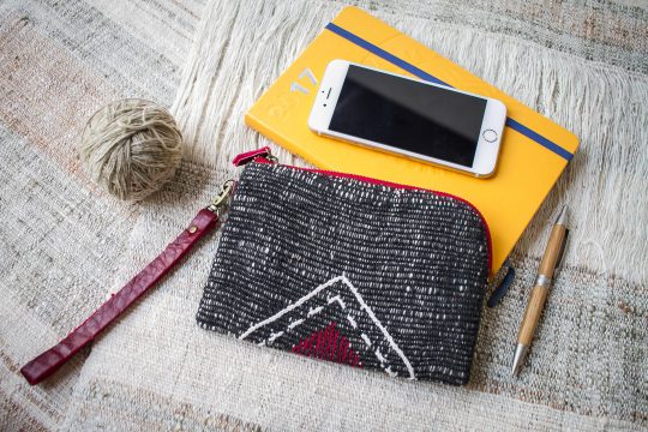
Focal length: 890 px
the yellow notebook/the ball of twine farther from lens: The yellow notebook.
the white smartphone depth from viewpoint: 649 millimetres.
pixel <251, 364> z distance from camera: 592 millimetres.
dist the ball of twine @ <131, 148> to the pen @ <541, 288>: 294 millimetres.
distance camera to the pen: 607 millimetres.
